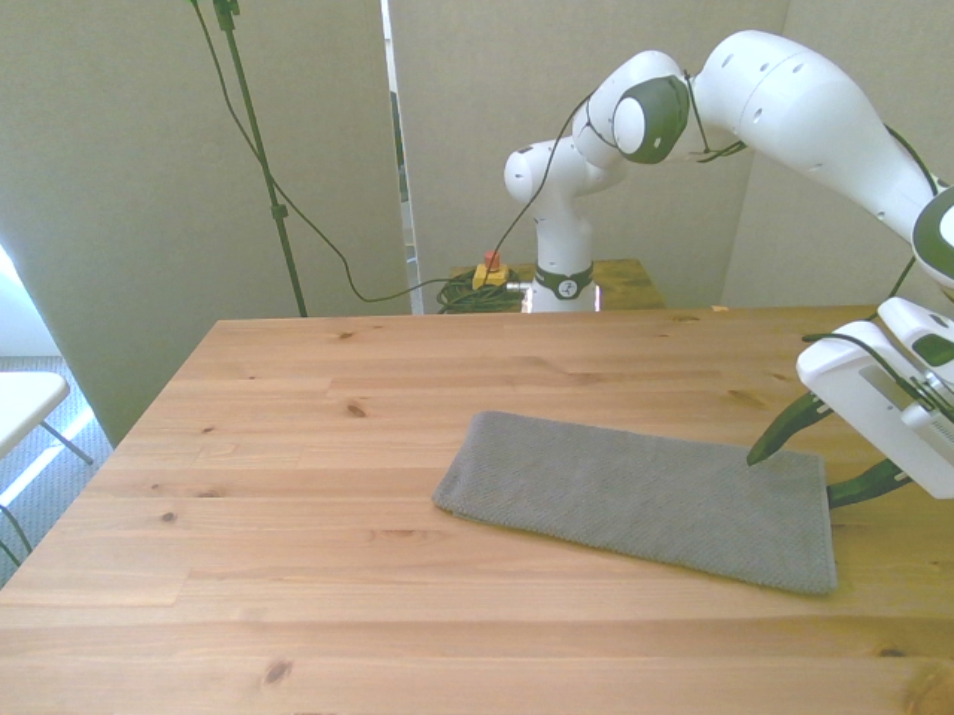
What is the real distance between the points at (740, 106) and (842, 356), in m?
0.319
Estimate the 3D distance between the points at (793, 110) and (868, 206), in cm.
14.4
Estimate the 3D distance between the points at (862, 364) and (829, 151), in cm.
25.2
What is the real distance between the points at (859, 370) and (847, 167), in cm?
25.5
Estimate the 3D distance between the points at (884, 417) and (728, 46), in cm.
44.7
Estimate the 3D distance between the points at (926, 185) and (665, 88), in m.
0.301
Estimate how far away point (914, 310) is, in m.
0.488
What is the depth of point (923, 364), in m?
0.484
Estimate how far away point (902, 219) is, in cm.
61.9
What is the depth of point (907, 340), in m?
0.474
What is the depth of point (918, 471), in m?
0.537
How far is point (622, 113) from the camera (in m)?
0.750
